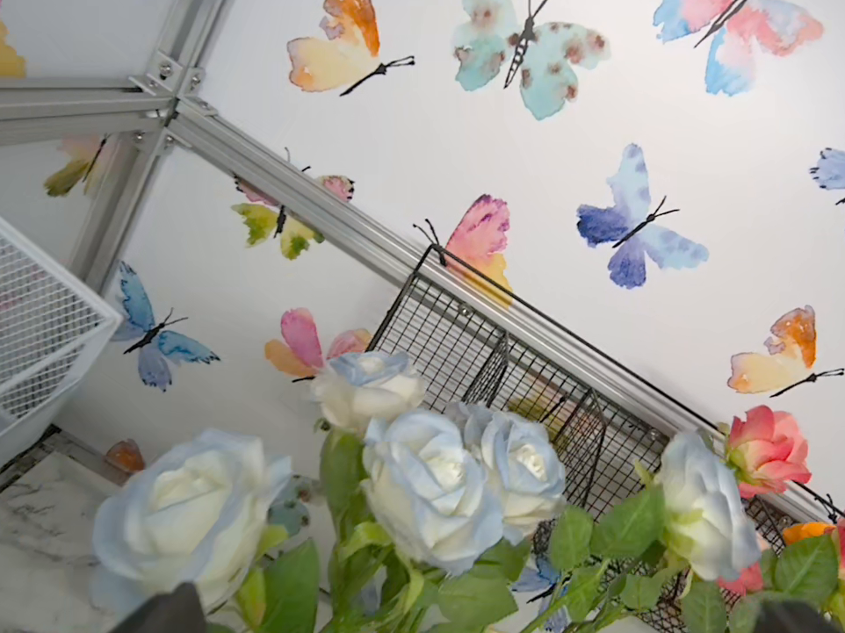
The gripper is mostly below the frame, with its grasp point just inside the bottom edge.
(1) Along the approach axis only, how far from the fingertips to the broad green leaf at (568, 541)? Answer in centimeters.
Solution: Approximately 20.8 cm
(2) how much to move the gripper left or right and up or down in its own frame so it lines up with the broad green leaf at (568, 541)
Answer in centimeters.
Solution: 6.1 cm right, 21.8 cm down
